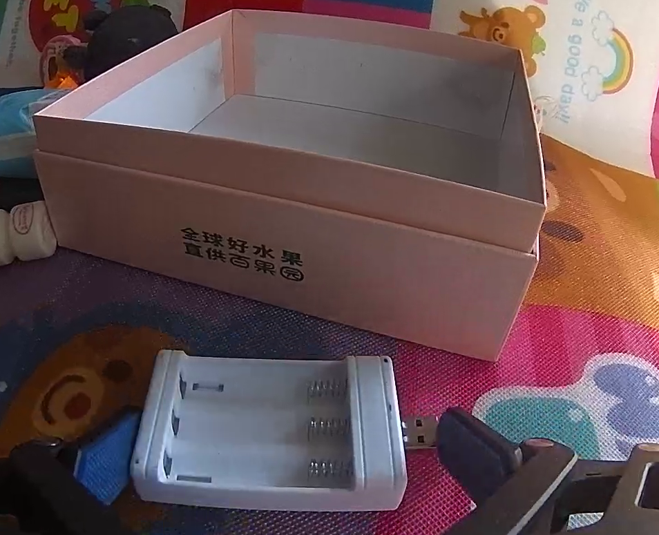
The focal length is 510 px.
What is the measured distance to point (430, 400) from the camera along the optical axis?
0.17 meters

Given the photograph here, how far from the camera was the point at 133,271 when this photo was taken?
21.1 centimetres

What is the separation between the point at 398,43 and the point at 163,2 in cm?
21.2

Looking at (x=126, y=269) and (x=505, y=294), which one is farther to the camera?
(x=126, y=269)

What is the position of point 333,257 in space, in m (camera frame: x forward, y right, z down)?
(0.174, 0.001, -0.003)

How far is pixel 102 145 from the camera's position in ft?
0.58

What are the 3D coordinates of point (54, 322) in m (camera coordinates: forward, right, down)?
(0.186, -0.111, 0.022)

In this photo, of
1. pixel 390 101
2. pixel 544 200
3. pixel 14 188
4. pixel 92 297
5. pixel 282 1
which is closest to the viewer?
pixel 544 200

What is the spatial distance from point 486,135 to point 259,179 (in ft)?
0.68

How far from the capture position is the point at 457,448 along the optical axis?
4.46 inches

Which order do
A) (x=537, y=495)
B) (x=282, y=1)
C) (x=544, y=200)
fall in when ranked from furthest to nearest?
(x=282, y=1), (x=544, y=200), (x=537, y=495)

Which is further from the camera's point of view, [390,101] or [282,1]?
[282,1]

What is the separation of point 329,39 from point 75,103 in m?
0.18

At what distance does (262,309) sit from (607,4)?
36.1 cm

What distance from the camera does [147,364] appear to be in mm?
175

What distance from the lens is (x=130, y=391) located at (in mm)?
165

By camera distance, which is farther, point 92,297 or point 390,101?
point 390,101

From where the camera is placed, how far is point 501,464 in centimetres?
9.4

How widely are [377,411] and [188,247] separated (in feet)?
0.34

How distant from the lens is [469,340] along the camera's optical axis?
0.18 meters

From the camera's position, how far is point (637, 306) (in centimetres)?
21.3

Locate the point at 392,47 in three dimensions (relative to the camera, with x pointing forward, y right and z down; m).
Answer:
(0.306, 0.042, -0.140)

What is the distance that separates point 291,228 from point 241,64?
21.9cm
